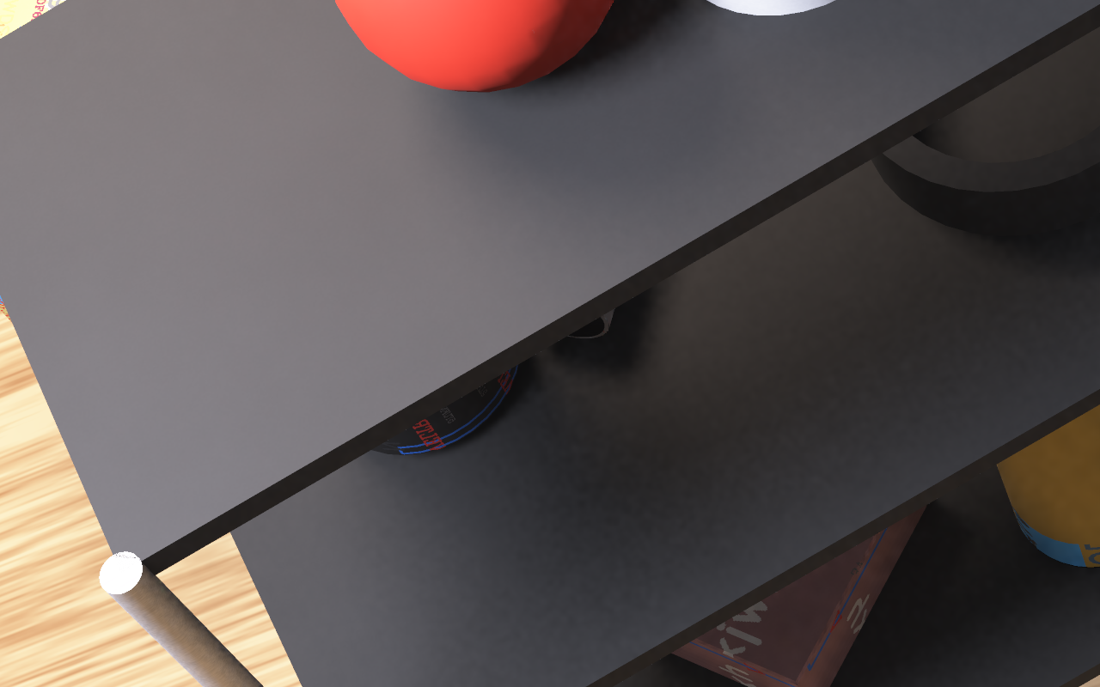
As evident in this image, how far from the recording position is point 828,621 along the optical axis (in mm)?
939

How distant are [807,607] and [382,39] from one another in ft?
1.099

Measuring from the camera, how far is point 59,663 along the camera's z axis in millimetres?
1058

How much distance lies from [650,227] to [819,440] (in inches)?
6.43

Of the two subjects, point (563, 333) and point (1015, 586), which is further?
point (1015, 586)

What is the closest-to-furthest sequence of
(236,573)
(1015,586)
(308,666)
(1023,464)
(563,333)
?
(563,333), (308,666), (1023,464), (1015,586), (236,573)

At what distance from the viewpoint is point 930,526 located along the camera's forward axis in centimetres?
97.5

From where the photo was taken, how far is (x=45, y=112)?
0.743 m

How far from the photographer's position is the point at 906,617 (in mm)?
962

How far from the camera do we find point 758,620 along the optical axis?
0.947m

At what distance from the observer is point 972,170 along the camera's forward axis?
818 millimetres

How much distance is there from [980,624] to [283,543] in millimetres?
240

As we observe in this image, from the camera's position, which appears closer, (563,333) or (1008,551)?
(563,333)

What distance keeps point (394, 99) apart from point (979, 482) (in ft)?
1.106

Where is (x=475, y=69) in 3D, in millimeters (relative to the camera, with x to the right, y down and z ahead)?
(-17, -62, 671)

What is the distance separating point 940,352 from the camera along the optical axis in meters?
0.821

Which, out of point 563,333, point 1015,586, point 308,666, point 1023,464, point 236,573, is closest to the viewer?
point 563,333

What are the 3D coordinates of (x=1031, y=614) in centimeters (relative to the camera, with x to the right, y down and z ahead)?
(15.5, 8.7, 95.0)

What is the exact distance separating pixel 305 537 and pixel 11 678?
0.250 m

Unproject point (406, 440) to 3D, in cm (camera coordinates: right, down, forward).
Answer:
(-4.1, 2.7, 84.0)

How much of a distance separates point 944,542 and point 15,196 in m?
0.369

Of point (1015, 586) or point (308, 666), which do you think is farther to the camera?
point (1015, 586)

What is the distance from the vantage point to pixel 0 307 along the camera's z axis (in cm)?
99.8
